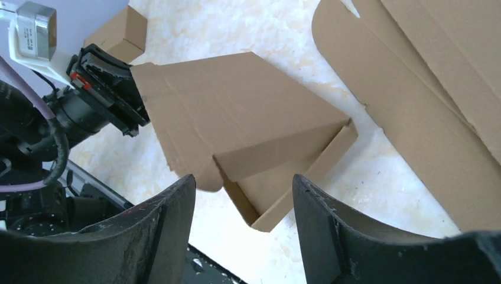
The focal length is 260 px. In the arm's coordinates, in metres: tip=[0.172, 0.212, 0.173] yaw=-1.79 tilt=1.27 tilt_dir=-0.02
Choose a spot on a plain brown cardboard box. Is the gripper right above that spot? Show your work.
Plain brown cardboard box: pixel (249, 131)
Spot straight below the gripper: (326, 205)
Gap right in the image ≈ -0.017 m
Gap up in the image ≈ 0.045 m
Image right, in the arm's axes = (cos(yaw), sin(yaw)) = (cos(-1.79), sin(-1.79)) = (-0.217, -0.976)
Image up, in the arm's axes = (-sin(yaw), cos(yaw)) = (0.976, -0.217)
Move = gap right * image right + gap up * image up = -0.017 * (-0.217, -0.976) + 0.045 * (0.976, -0.217) = (0.048, 0.007) m
New position = tip + move = (0.172, 0.212) + (0.048, 0.007) = (0.220, 0.219) m
Distance to move = sqrt(0.048^2 + 0.007^2) = 0.049 m
Lined up (within 0.02 m)? 0.049 >= 0.02, so no
